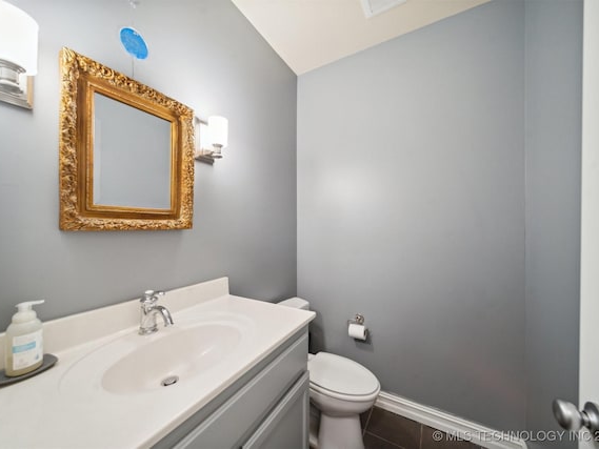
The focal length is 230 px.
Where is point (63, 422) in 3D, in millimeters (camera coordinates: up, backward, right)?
(-364, -395, -435)

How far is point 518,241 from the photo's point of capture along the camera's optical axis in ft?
3.96

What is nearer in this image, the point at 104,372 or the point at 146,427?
the point at 146,427

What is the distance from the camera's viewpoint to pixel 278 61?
1.59m

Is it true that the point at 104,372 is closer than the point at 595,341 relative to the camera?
No

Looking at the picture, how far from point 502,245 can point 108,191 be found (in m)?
1.77

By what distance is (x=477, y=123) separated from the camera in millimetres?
1285

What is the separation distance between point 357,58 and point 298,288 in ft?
5.61

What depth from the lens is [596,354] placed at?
0.45 metres

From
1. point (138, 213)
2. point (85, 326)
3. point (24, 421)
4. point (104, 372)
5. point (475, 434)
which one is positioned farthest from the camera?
point (475, 434)

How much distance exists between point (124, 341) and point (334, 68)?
195 cm

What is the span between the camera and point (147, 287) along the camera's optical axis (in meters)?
0.84

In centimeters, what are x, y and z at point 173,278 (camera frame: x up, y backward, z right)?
(-23, -93, -54)

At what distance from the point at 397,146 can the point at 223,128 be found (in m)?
1.05

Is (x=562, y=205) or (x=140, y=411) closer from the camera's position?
(x=140, y=411)

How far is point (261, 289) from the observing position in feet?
4.69

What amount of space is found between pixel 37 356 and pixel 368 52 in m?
2.12

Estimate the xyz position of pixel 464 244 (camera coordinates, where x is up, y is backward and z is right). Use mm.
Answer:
(-111, -1309, 909)

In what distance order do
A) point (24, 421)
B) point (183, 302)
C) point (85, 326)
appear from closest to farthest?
point (24, 421)
point (85, 326)
point (183, 302)

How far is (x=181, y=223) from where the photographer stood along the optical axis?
0.94 meters

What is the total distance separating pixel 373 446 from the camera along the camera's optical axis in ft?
4.02

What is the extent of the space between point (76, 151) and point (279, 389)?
39.1 inches

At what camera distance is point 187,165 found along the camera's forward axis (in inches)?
38.1
